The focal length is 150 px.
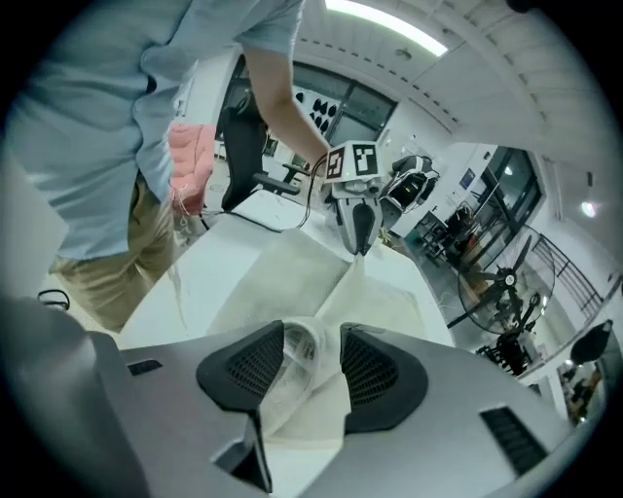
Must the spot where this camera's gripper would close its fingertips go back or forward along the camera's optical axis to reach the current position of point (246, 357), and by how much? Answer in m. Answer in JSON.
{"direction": "back", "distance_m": 0.044}

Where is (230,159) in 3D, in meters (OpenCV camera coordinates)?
(-0.443, -0.504, 0.654)

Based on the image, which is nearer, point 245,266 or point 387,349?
point 387,349

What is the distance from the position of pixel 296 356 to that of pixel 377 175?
0.292 metres

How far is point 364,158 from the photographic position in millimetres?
206

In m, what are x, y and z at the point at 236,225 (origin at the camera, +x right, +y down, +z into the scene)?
(-0.161, -0.057, 0.287)

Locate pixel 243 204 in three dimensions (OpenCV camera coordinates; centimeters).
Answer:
(-17.8, -12.3, 35.1)

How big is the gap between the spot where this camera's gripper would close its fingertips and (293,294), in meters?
0.125

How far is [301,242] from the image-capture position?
1.108 ft

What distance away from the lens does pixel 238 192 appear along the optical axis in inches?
33.36

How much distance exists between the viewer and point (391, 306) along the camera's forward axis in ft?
1.022

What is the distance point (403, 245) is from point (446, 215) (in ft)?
4.956

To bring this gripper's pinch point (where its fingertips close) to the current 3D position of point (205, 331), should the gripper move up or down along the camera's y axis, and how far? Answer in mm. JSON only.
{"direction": "down", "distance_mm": 38}

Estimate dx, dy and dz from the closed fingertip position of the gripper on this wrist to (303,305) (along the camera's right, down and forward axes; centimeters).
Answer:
(-0.7, 3.0, 11.2)

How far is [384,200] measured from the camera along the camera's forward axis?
1.439 meters

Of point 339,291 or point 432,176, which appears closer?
point 339,291

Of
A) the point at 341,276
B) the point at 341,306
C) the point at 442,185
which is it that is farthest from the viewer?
the point at 442,185

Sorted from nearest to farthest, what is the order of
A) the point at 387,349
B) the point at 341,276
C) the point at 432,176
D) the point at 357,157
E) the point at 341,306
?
the point at 387,349
the point at 357,157
the point at 341,306
the point at 341,276
the point at 432,176

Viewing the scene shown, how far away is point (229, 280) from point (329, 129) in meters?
3.438

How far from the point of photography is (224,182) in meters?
1.948

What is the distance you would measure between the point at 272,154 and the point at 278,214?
3.204 metres

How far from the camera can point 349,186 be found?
0.233 m

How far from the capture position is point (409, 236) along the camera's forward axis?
2.705 metres

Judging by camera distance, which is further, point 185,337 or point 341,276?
point 341,276

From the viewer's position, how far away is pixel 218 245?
0.231 metres

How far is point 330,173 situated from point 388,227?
161.5 centimetres

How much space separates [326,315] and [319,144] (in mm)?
334
